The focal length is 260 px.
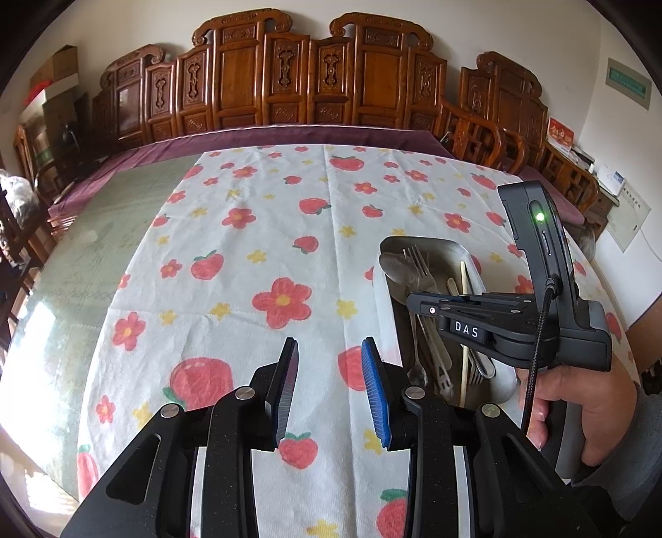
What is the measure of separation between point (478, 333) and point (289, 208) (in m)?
0.36

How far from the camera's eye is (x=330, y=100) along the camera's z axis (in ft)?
3.32

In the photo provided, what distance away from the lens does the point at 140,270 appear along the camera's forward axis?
1.020 ft

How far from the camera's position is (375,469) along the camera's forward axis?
0.604 ft

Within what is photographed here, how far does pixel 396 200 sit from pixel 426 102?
40.19 inches

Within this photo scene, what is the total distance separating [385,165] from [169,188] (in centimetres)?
50.4

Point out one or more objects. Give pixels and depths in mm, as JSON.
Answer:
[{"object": "tray", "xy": [426, 242], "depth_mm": 304}]

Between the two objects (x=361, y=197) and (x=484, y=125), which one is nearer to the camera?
(x=361, y=197)

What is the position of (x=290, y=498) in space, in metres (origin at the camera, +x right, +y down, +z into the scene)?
(-0.035, 0.191, 0.162)

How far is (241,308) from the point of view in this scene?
0.29 meters

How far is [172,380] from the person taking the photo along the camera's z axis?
0.22m

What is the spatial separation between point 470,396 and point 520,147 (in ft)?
3.11

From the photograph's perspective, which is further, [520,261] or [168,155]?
[168,155]

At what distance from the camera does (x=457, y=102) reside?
3.297 feet

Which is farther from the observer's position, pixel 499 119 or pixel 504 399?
pixel 499 119

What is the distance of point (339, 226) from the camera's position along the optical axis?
0.39 meters

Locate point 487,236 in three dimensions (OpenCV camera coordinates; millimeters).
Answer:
(292, -84, 406)

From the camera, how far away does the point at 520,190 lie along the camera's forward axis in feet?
0.35
